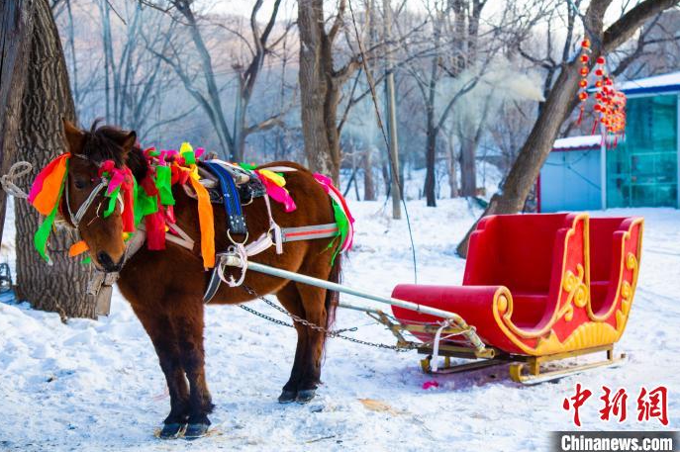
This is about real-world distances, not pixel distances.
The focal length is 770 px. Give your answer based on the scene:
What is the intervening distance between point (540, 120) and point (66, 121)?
965 centimetres

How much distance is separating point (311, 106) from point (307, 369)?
26.7 feet

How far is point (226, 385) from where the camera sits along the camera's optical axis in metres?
5.88

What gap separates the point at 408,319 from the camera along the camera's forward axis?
594cm

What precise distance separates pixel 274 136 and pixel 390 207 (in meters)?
22.2

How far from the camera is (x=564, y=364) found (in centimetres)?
638

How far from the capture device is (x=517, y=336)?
5468 mm

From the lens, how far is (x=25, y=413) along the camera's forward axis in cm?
508

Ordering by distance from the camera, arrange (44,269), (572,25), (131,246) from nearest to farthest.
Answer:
(131,246)
(44,269)
(572,25)

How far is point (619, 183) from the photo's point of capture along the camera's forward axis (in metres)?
21.4

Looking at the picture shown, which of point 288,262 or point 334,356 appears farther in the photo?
point 334,356

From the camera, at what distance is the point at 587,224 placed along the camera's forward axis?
19.8 feet

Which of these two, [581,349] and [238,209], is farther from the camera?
[581,349]

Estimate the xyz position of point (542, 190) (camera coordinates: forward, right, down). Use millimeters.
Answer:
(23642, 6257, -1099)

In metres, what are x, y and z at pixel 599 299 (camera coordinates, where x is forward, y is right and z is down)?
(6.54, 2.21, 0.62)

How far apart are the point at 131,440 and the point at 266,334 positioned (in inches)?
128

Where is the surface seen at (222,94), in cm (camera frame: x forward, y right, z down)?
(4019, -617, -690)

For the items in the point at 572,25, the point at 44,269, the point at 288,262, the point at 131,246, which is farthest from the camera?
the point at 572,25

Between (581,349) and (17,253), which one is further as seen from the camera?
(17,253)

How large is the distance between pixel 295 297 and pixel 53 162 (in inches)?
85.0

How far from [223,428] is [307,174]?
76.5 inches

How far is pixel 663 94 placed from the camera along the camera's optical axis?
20024mm

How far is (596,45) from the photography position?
1191cm
